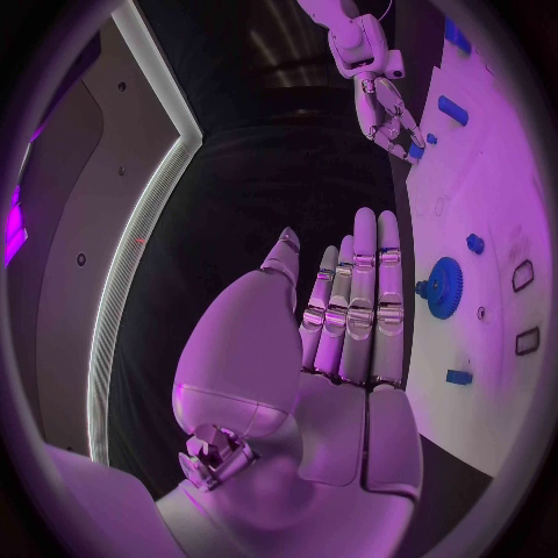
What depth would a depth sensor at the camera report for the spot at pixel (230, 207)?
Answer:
Roughly 79.2 cm.
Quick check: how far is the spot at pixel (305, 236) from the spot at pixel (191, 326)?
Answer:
Roughly 62.4 cm.
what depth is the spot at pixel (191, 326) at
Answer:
Roughly 67.8 cm.
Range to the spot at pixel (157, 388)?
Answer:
Roughly 62.3 cm.
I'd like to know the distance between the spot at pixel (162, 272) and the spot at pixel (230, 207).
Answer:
Roughly 54.6 cm.
